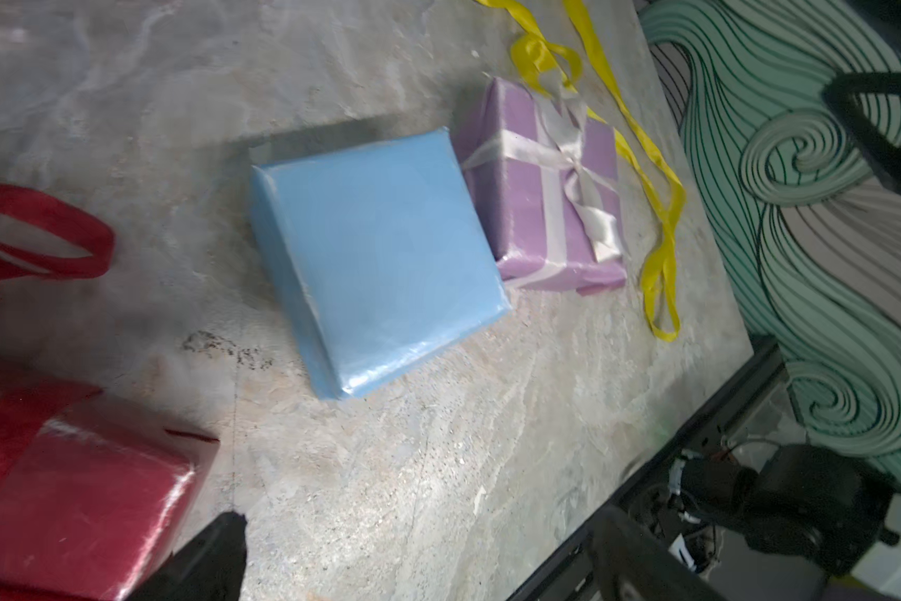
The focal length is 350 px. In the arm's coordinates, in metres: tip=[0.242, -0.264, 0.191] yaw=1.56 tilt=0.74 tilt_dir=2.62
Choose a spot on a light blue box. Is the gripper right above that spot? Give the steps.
Light blue box: at (364, 219)
Where the gripper would land: (319, 434)
Gap right in the image ≈ 0.010 m
Gap up in the image ≈ 0.125 m
Image right, in the arm's axes = (cos(yaw), sin(yaw)) = (cos(1.56), sin(1.56)) = (0.011, 1.000)
Image up, in the arm's axes = (-sin(yaw), cos(yaw)) = (-1.000, 0.011)
Move = gap right * image right + gap up * image up = 0.010 * (0.011, 1.000) + 0.125 * (-1.000, 0.011) = (-0.125, 0.011) m
Goal = tip + move = (0.242, -0.264) + (-0.125, 0.011) = (0.117, -0.253) m
Length of the move = sqrt((-0.125)^2 + 0.011^2) = 0.125 m
Lined up (within 0.02 m)? 0.125 >= 0.02, so no
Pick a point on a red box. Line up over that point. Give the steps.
Red box: at (74, 524)
Where the gripper would land: (319, 434)
Gap right in the image ≈ -0.110 m
Gap up in the image ≈ -0.019 m
Image right, in the arm's axes = (cos(yaw), sin(yaw)) = (cos(1.56), sin(1.56)) = (0.011, 1.000)
Image up, in the arm's axes = (-sin(yaw), cos(yaw)) = (-1.000, 0.011)
Move = gap right * image right + gap up * image up = -0.110 * (0.011, 1.000) + (-0.019) * (-1.000, 0.011) = (0.018, -0.110) m
Goal = tip + move = (0.242, -0.264) + (0.018, -0.110) = (0.260, -0.374) m
Length of the move = sqrt(0.018^2 + (-0.110)^2) = 0.111 m
Lined up to begin with (within 0.02 m)? 0.111 >= 0.02, so no
